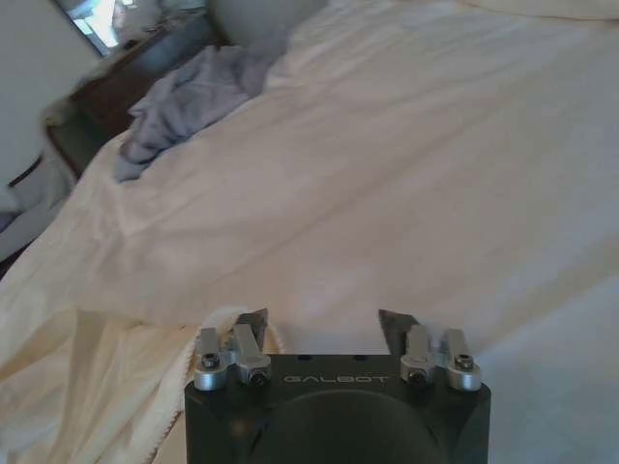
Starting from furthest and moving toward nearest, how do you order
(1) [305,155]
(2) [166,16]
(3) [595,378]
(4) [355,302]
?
(2) [166,16] > (1) [305,155] > (4) [355,302] > (3) [595,378]

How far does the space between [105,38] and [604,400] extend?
351.5cm

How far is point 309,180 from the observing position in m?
0.41

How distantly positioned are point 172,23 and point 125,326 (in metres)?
2.67

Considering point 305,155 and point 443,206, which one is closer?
point 443,206

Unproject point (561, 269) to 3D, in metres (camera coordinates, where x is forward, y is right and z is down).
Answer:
(0.192, 0.132, 0.018)

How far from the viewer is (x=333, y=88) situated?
0.56m

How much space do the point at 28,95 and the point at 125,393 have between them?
3.65 m

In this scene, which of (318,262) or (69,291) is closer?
(318,262)

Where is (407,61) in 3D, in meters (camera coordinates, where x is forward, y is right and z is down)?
(0.479, 0.131, -0.221)

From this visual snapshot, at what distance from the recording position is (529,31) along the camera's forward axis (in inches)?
14.65

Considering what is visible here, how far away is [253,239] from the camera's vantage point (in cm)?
38.9

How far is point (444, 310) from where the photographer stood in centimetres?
21.2

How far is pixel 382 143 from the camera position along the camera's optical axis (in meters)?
0.38

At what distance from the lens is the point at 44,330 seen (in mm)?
437

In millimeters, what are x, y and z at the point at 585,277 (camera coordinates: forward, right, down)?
(183, 137, 21)

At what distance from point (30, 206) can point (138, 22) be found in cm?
197.3

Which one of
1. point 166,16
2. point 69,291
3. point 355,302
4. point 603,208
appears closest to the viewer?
point 603,208

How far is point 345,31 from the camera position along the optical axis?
0.81 m

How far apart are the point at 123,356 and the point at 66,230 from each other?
64.9 cm

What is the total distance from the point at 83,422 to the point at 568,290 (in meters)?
0.35

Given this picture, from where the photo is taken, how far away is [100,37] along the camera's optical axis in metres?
2.84

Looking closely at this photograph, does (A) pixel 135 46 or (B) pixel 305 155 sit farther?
(A) pixel 135 46
